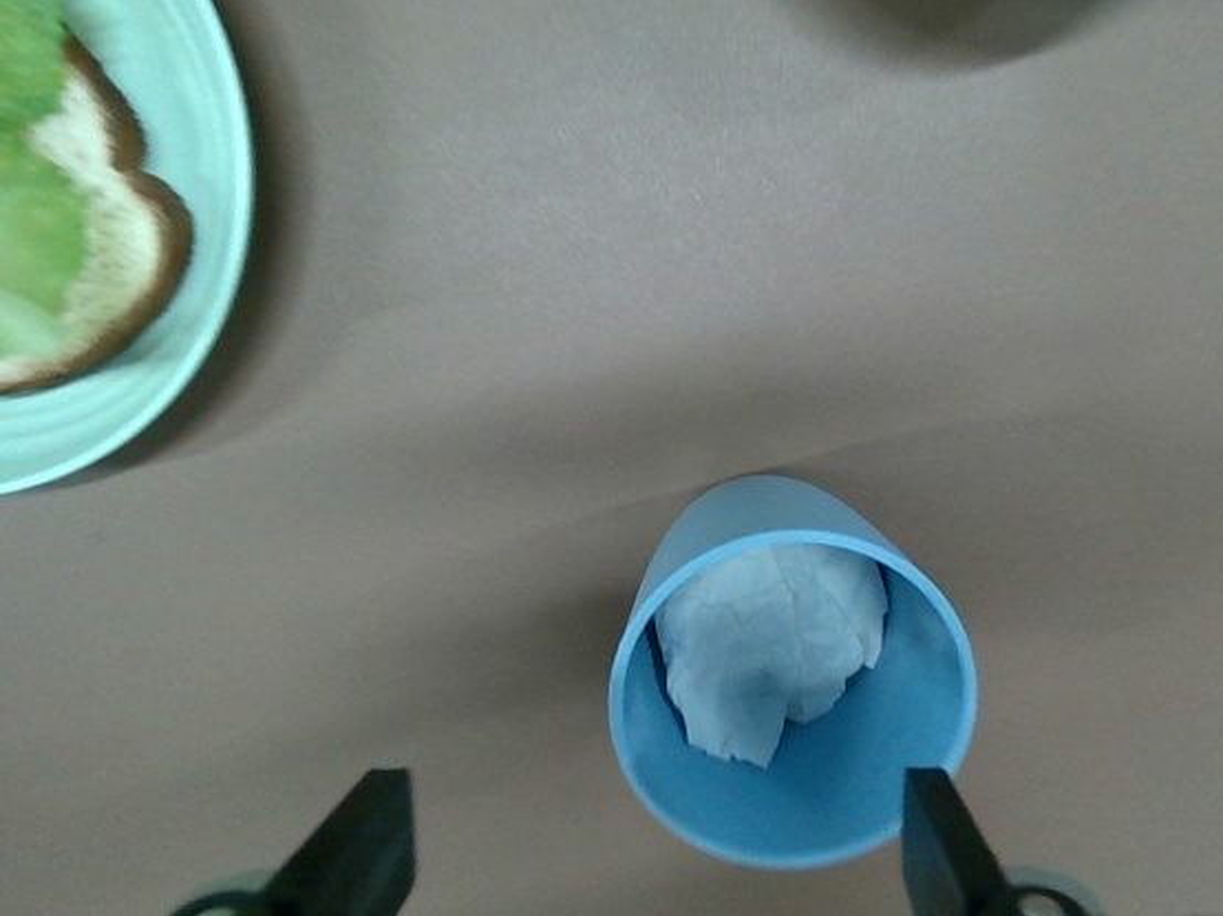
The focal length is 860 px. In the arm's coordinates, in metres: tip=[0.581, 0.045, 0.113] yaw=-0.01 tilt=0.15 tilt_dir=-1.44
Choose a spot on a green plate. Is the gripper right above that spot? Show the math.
Green plate: at (140, 3)
Spot straight below the gripper: (668, 653)
Offset right in the picture ≈ -0.140 m
Offset up in the picture ≈ 0.172 m
Picture right, in the arm's axes = (cos(yaw), sin(yaw)) = (cos(-0.01), sin(-0.01)) = (1.000, -0.010)
Picture up, in the arm's axes = (-sin(yaw), cos(yaw)) = (0.010, 1.000)
Move = offset right × picture right + offset up × picture up = -0.140 × (1.000, -0.010) + 0.172 × (0.010, 1.000) = (-0.138, 0.173) m
Target = tip + move = (0.581, 0.045) + (-0.138, 0.173) = (0.443, 0.218) m
Distance to move = √((-0.138)² + 0.173²) = 0.221 m
Lined up (within 0.02 m)? 0.221 ≥ 0.02, so no
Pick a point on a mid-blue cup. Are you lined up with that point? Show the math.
Mid-blue cup: at (826, 804)
Spot straight below the gripper: (668, 653)
Offset right in the picture ≈ 0.037 m
Offset up in the picture ≈ -0.028 m
Picture right, in the arm's axes = (cos(yaw), sin(yaw)) = (cos(-0.01), sin(-0.01)) = (1.000, -0.010)
Picture up, in the arm's axes = (-sin(yaw), cos(yaw)) = (0.010, 1.000)
Move = offset right × picture right + offset up × picture up = 0.037 × (1.000, -0.010) + (-0.028) × (0.010, 1.000) = (0.037, -0.028) m
Target = tip + move = (0.581, 0.045) + (0.037, -0.028) = (0.618, 0.017) m
Distance to move = √(0.037² + (-0.028)²) = 0.046 m
Lined up (within 0.02 m)? 0.046 ≥ 0.02, so no
